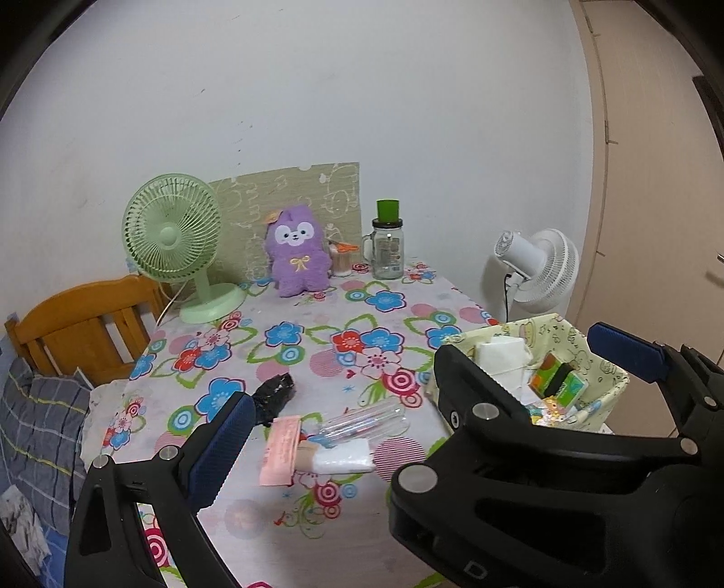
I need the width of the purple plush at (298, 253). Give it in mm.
Approximately 130 mm.
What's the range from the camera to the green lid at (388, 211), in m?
0.600 m from the camera.
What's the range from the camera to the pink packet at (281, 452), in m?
Maybe 0.267 m.
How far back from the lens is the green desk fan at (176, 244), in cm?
That's 40.9 cm.
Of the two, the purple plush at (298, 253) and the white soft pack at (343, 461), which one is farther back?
the purple plush
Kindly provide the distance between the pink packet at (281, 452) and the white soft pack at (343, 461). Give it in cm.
~7.0 cm
